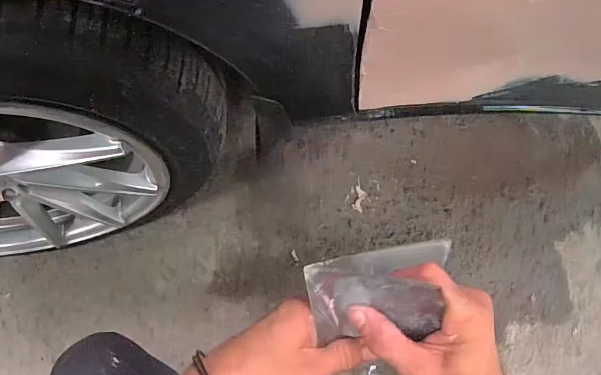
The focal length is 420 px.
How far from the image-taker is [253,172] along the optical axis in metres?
0.742

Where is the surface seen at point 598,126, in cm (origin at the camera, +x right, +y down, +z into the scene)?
(76.8, -20.6, 90.5)

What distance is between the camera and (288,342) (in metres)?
0.289

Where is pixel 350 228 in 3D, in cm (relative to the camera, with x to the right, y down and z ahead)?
(8.7, 7.1, 73.4)

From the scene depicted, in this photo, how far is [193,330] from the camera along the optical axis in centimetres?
65.5

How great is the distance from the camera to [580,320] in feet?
2.450

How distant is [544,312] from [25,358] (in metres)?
1.025

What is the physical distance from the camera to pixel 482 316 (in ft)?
0.854

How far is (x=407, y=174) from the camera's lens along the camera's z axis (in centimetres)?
78.3

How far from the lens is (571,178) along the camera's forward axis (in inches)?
33.10

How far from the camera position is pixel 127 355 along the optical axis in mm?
362

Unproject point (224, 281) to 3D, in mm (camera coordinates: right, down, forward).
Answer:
(-128, 154, 683)

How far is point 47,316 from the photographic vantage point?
2.075 ft
